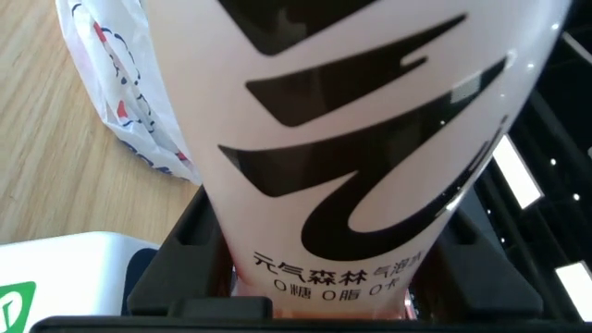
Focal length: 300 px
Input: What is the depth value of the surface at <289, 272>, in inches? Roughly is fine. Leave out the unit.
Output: 3
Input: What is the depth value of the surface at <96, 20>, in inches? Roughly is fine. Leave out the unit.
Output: 7
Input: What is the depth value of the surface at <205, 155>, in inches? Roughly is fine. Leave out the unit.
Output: 2
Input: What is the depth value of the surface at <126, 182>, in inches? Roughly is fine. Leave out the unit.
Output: 8
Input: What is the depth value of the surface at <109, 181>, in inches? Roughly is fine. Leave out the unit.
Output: 7
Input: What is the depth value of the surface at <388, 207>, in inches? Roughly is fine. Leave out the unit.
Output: 2
